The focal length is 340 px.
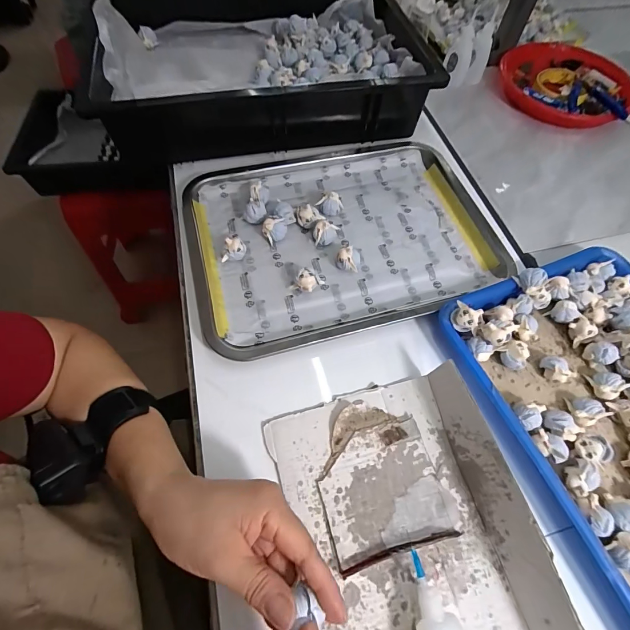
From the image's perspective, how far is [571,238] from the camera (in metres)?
0.43

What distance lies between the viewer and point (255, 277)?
39.4 cm

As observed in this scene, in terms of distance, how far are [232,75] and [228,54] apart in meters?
0.11

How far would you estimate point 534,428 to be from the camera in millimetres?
303

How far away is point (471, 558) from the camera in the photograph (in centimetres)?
26.9

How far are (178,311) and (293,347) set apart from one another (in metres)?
1.19

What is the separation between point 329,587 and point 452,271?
32.8 centimetres

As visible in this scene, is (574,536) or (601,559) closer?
(601,559)

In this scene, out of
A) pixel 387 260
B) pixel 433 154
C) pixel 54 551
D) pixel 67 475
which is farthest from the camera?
pixel 433 154

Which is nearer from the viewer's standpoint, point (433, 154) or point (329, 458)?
point (329, 458)

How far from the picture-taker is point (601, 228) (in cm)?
44.1

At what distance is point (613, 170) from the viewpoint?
49.3 cm

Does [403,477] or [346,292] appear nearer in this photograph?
[403,477]

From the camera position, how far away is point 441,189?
47.0cm

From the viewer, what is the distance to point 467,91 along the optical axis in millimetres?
588

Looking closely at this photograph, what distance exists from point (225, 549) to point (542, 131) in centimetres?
68.4

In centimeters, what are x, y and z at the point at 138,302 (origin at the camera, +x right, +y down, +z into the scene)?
(-70.1, -5.1, 135.3)

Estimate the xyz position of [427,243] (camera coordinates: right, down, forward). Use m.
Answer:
(0.138, -0.088, 0.419)

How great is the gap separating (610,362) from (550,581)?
21.2 cm

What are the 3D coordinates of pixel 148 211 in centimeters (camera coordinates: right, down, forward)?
(-50.8, -31.6, 103.7)

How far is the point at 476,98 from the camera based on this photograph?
581 millimetres

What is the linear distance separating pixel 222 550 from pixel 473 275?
362 millimetres

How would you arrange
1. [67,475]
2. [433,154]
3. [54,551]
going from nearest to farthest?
[54,551] → [67,475] → [433,154]
